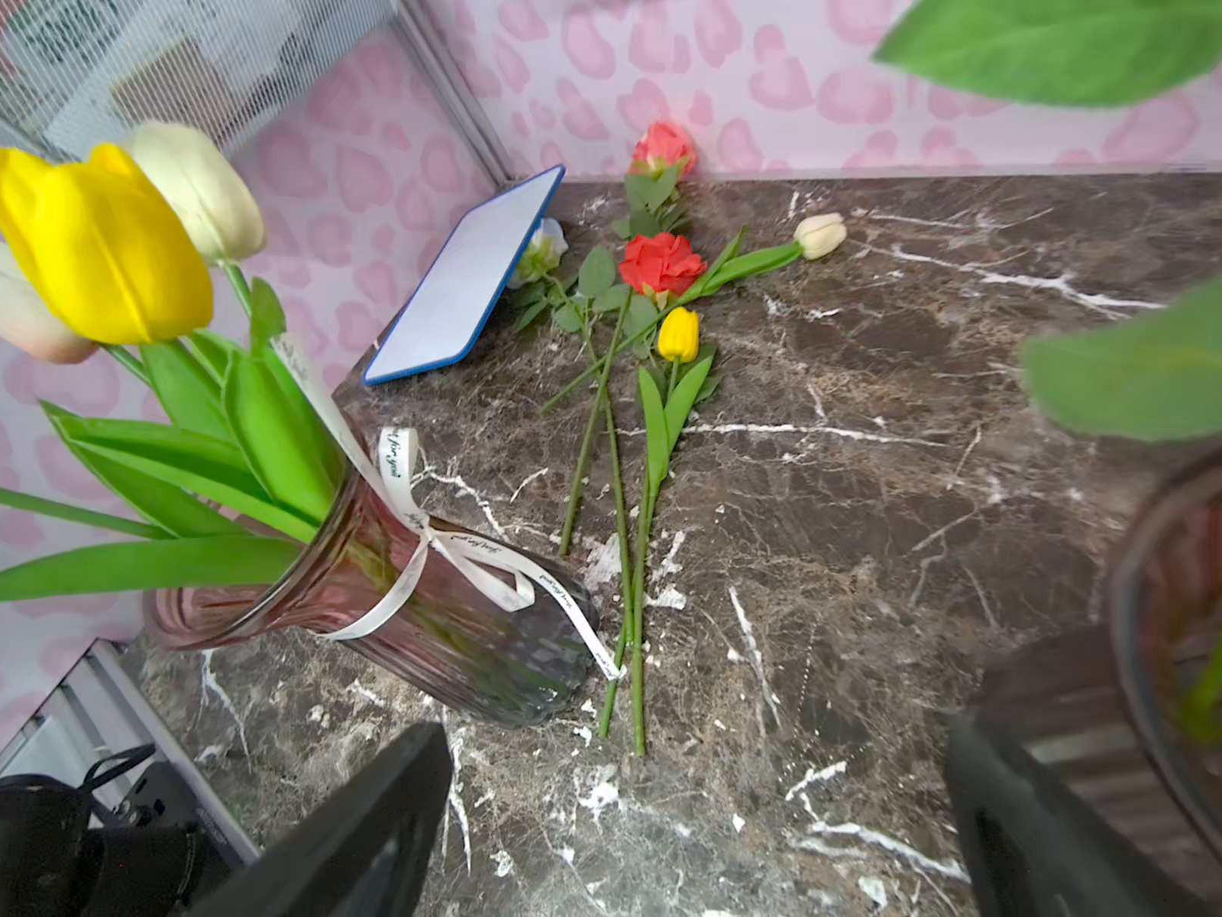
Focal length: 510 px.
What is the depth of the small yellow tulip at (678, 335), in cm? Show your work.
Physical size: about 4.9 cm
Opposite edges: (678, 307), (678, 365)
Size in the image = 365 - 307 = 58 px
Distance = focal length * physical size / size in the image = 510 * 4.9 / 58 = 43.1 cm
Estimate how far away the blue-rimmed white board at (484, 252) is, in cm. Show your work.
Physical size: about 30.5 cm
Opposite edges: (405, 377), (533, 176)
Size in the image = sqrt((533 - 405)^2 + (377 - 176)^2) = 238 px
Distance = focal length * physical size / size in the image = 510 * 30.5 / 238 = 65.4 cm
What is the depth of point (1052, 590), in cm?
29.4
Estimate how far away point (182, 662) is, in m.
0.49
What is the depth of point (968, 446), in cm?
35.1
